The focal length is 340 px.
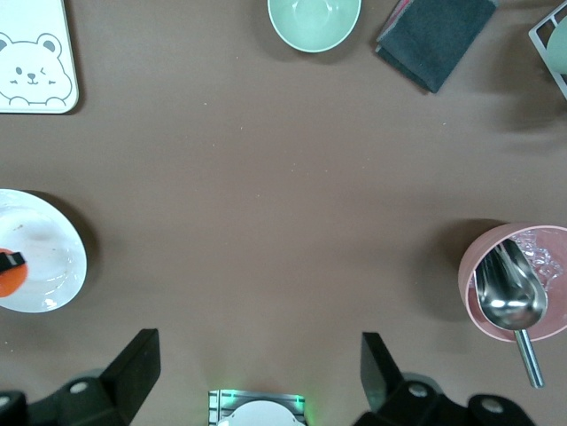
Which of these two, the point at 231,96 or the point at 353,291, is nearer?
the point at 231,96

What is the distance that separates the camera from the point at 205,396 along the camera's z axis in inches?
27.42

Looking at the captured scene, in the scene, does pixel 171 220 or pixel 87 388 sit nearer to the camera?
pixel 87 388

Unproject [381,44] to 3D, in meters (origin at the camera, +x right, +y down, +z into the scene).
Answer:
(0.138, -0.245, 0.493)

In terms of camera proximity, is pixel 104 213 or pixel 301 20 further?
pixel 104 213

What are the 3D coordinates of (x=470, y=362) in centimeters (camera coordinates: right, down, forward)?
(36.5, 29.2, 67.0)

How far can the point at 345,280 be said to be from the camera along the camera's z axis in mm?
619

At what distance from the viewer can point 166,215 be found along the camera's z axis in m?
0.584

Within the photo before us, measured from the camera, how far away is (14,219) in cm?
57.6

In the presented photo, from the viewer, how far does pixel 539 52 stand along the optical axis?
1.665 ft

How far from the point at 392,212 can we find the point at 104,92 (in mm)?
500

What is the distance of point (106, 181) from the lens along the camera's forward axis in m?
0.567

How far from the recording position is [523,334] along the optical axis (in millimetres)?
530

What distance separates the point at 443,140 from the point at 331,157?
180 millimetres

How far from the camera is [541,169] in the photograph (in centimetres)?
55.9

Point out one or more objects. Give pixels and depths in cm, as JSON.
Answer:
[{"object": "orange", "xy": [8, 284], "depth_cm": 49.5}, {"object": "plate", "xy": [48, 257], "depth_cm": 59.5}]

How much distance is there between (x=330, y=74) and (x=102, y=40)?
34.3 cm

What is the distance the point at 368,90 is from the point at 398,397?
1.631 feet
